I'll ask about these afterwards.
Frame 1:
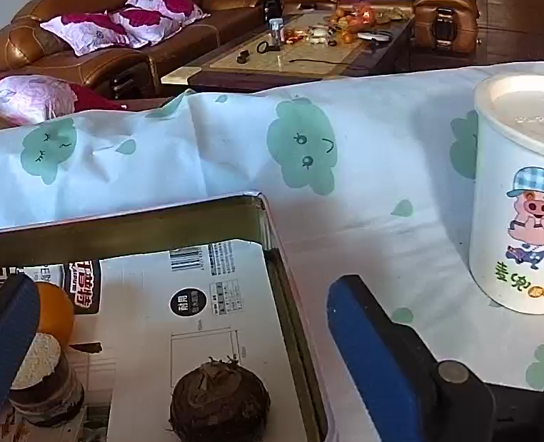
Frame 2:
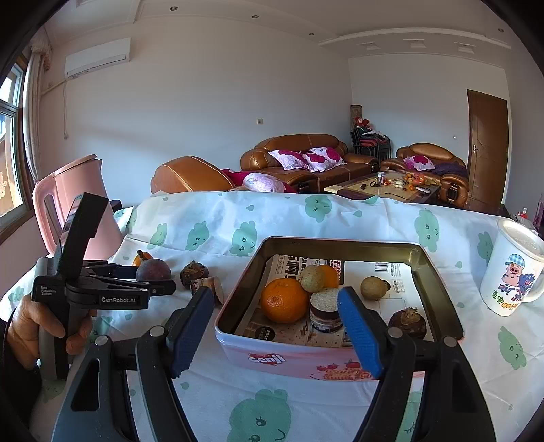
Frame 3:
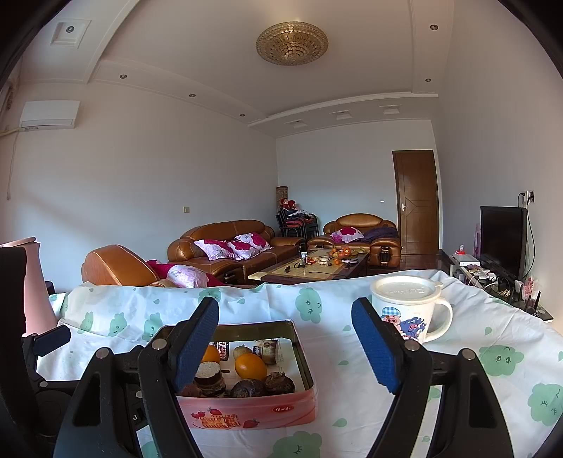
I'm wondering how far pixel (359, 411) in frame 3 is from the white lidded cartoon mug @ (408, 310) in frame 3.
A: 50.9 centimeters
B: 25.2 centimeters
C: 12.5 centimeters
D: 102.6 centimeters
C
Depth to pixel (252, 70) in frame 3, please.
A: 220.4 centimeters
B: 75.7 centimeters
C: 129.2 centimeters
A
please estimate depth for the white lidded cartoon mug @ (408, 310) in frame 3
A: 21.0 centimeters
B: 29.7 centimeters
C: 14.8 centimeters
A
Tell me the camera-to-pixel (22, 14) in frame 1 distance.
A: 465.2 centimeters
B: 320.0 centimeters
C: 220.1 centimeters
C
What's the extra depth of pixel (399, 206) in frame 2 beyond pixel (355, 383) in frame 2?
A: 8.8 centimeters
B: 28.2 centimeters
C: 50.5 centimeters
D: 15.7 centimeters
D
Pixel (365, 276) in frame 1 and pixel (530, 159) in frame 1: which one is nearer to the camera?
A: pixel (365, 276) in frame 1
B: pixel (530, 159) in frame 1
B
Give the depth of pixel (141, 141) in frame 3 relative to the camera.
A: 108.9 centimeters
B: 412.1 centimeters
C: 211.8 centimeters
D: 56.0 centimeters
C
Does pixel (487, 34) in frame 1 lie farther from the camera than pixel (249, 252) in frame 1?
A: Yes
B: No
A
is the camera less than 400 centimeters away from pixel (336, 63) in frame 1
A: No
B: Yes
B
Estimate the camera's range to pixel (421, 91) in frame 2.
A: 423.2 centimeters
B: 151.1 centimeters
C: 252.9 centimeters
C
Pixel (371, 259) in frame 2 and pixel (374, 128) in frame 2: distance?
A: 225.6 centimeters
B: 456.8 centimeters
B
